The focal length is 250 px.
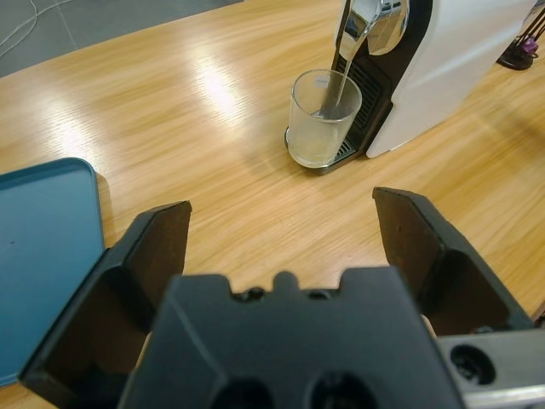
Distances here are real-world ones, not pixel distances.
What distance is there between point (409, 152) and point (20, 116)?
562mm

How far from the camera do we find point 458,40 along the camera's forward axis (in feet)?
0.727

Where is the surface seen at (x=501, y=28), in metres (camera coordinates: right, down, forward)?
(0.229, -0.197, 0.247)

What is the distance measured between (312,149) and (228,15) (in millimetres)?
380

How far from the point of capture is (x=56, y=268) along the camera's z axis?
267 mm

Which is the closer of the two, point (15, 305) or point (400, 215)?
point (400, 215)

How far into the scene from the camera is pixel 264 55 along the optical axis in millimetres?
435

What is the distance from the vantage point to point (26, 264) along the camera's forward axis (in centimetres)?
26.6

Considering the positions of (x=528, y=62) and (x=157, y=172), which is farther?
(x=528, y=62)

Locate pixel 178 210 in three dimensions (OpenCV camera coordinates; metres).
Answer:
(-0.043, -0.005, 0.108)

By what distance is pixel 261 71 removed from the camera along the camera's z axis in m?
0.419

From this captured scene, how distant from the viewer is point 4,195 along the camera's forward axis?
0.967 ft

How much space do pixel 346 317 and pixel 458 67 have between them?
1.098 feet

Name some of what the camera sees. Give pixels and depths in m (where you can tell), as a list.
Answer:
- little pale yellowish coffee (315,151): 0.293 m
- tumbler (324,115)

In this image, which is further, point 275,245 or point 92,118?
point 92,118

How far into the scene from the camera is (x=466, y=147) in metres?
0.384

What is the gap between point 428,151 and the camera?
37.5cm

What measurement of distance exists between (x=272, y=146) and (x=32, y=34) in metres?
2.195
